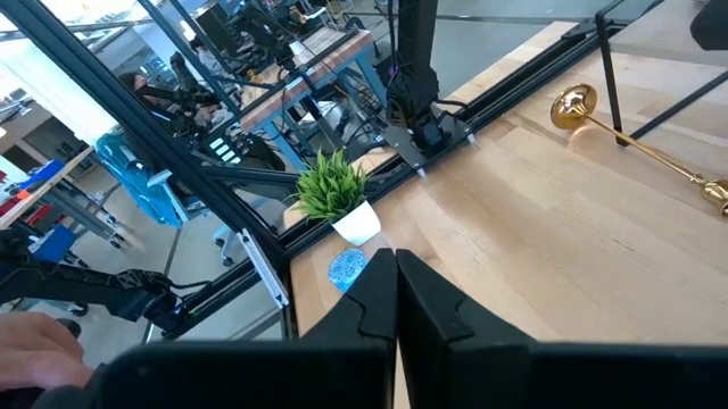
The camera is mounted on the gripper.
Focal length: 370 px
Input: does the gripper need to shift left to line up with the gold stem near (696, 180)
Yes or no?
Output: No.
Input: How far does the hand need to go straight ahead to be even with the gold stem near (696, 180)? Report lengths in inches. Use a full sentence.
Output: To be level with the gold stem near (696, 180), the gripper must still advance 10.6 in.
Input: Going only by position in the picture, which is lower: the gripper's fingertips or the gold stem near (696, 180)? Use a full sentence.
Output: In the picture, the gripper's fingertips appear lower than the gold stem near (696, 180).
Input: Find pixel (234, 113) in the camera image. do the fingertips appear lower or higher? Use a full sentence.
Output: In the camera image, the fingertips appear lower than pixel (234, 113).
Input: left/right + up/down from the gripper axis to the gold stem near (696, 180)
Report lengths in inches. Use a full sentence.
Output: The in-plane displacement from the gripper axis to the gold stem near (696, 180) amounts to 13.2 in right and 2.2 in down.
